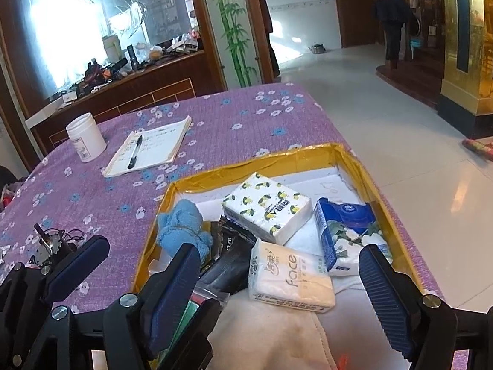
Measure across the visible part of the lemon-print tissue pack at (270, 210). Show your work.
True span ≈ 7.7 cm
Opposite edges: (232, 191), (301, 227)
Apparent span = √((301 − 232)² + (227 − 191)²) = 78 px
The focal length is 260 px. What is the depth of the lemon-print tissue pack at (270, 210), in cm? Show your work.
Depth = focal length × true span ÷ apparent span = 260 × 7.7 ÷ 78 = 25.7 cm
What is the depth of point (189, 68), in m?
1.131
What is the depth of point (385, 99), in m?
2.299
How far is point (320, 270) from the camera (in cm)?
19.6
